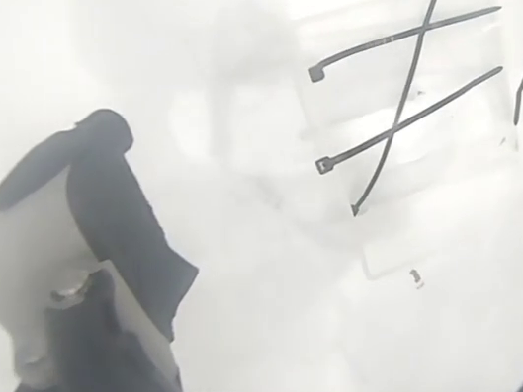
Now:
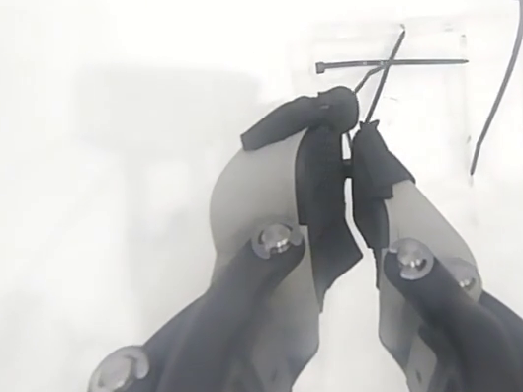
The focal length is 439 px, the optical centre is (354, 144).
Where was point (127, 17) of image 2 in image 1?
out of view
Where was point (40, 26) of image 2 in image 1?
out of view
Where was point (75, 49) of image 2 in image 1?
[50, 17]
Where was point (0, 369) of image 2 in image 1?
out of view
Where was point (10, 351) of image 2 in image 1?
out of view
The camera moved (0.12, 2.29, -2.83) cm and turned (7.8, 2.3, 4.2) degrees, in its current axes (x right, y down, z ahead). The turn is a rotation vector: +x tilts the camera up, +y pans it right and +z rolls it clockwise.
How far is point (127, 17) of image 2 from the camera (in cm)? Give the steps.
Match in image 1: out of view, so can't triangulate
Depth ≈ 17.8 cm
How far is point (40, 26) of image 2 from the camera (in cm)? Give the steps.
Match in image 1: out of view, so can't triangulate
Depth ≈ 17.0 cm
